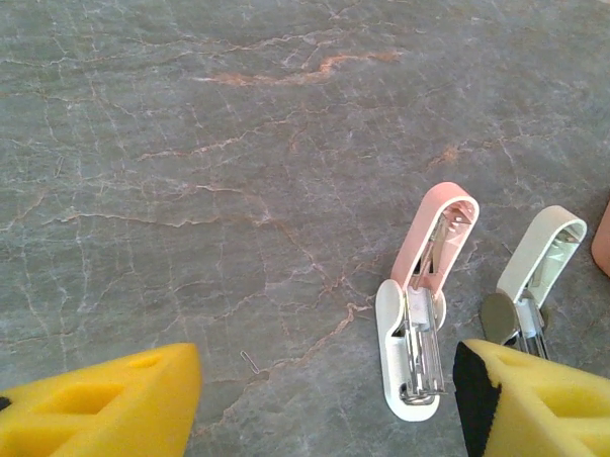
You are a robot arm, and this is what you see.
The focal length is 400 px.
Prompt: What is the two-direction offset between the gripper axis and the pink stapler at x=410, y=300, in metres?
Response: 0.043 right / 0.053 down

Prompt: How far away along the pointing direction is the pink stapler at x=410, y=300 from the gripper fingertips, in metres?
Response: 0.092

